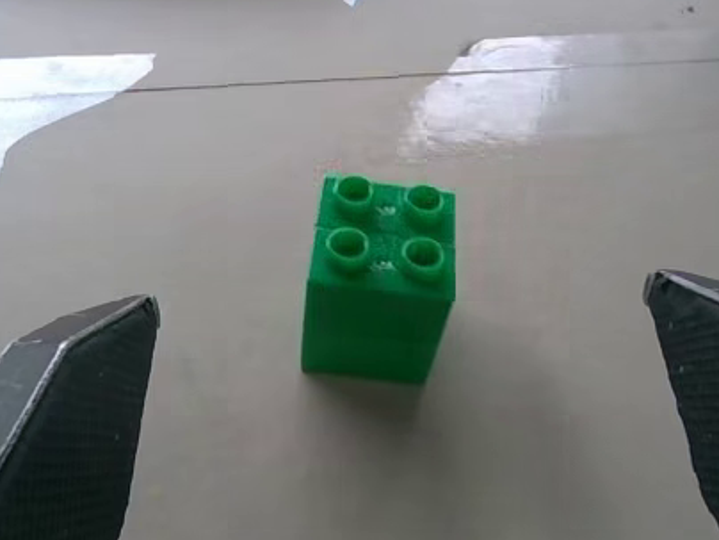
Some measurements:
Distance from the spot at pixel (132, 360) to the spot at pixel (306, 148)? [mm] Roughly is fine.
136
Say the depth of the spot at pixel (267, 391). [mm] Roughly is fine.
161
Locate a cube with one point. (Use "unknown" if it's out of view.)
(378, 289)
